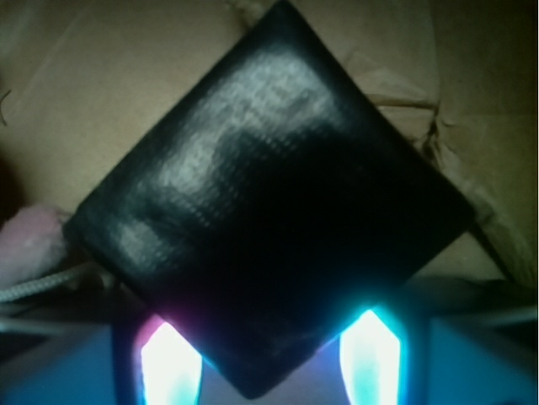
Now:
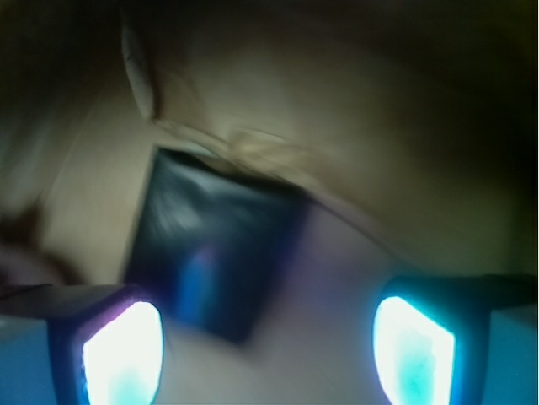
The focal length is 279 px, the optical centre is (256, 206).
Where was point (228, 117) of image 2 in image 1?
[335, 36]
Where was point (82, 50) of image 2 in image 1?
out of view
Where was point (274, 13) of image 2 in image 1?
out of view
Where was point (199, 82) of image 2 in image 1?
out of view
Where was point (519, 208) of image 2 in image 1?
out of view
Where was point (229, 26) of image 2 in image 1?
out of view
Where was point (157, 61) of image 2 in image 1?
out of view
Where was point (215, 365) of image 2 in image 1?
out of view
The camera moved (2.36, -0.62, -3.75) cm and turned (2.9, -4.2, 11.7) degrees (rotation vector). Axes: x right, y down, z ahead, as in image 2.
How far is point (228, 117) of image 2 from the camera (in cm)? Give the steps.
Same point in image 1: (335, 36)
Lens distortion: too large to triangulate
Estimated depth ~ 9.7 cm
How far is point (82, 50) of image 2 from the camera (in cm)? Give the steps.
Same point in image 1: out of view, so can't triangulate
Estimated depth ~ 10.1 cm
